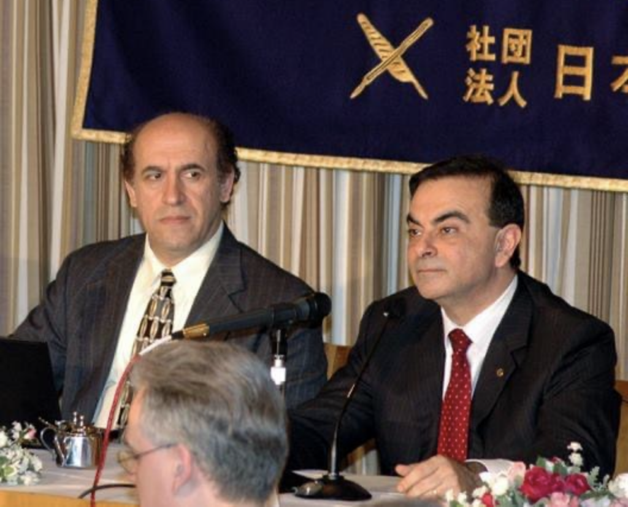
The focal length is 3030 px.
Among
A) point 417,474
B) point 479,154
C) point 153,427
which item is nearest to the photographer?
point 153,427

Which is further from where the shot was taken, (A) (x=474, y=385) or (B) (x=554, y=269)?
(B) (x=554, y=269)

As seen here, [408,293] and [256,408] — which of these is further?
[408,293]

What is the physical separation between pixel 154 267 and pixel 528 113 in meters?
1.57

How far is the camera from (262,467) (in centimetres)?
392

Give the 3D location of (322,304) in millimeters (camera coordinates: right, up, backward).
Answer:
(18, -112, -6715)

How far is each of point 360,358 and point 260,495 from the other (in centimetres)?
444

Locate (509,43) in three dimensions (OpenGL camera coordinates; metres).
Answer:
(0.64, 0.68, -9.89)

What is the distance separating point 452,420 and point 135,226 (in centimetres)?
350

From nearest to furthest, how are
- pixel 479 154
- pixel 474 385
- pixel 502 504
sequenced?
1. pixel 502 504
2. pixel 474 385
3. pixel 479 154

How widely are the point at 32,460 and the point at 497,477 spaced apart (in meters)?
1.40

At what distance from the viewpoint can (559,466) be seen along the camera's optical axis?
570 cm

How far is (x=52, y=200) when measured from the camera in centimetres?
1117

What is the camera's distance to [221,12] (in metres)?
10.3

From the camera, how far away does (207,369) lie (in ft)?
13.1

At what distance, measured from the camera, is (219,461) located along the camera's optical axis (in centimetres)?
385

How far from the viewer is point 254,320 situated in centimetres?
646

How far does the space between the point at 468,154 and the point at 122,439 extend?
471 cm

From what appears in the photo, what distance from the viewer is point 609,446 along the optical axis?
24.4 feet

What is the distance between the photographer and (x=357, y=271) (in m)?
10.7

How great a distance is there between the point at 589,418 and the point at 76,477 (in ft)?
4.36

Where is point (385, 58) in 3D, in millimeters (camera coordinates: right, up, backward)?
(238, 651, -10094)

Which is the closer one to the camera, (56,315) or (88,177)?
(56,315)
